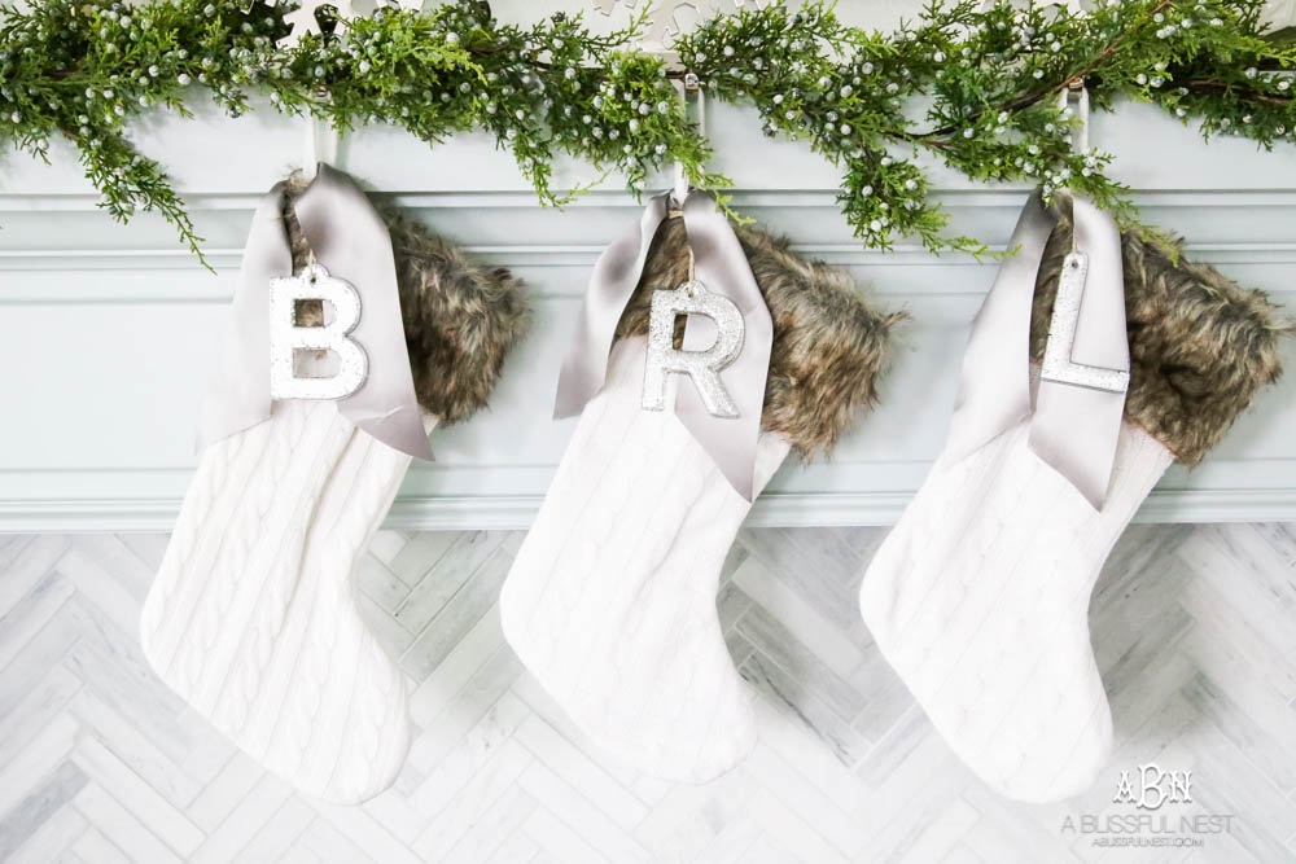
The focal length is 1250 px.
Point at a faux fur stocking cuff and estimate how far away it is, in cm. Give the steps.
Position in the image: (804, 333)
Edge pixels: (659, 232), (874, 398)
Apparent size = sqrt((874 - 659)^2 + (398 - 232)^2) = 272 px
Real size ≈ 22.0 cm
Depth = focal length * real size / apparent size = 1250 * 22.0 / 272 = 101.1 cm
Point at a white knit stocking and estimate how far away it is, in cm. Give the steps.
Position in the image: (636, 587)
Edge pixels: (617, 346), (652, 773)
Apparent size = sqrt((652 - 617)^2 + (773 - 346)^2) = 428 px
Real size ≈ 36.4 cm
Depth = focal length * real size / apparent size = 1250 * 36.4 / 428 = 106.3 cm
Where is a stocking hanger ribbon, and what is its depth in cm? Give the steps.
Position in the image: (1068, 354)
Edge pixels: (1042, 457), (1076, 198)
Apparent size = sqrt((1076 - 1042)^2 + (457 - 198)^2) = 261 px
Real size ≈ 21.3 cm
Depth = focal length * real size / apparent size = 1250 * 21.3 / 261 = 102.0 cm
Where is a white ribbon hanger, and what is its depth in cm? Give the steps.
Position in the image: (690, 114)
Edge pixels: (679, 206), (695, 75)
Apparent size = sqrt((695 - 679)^2 + (206 - 75)^2) = 132 px
Real size ≈ 10.3 cm
Depth = focal length * real size / apparent size = 1250 * 10.3 / 132 = 97.5 cm
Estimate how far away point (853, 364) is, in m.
1.013
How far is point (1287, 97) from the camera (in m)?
0.957
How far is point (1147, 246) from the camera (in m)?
1.014
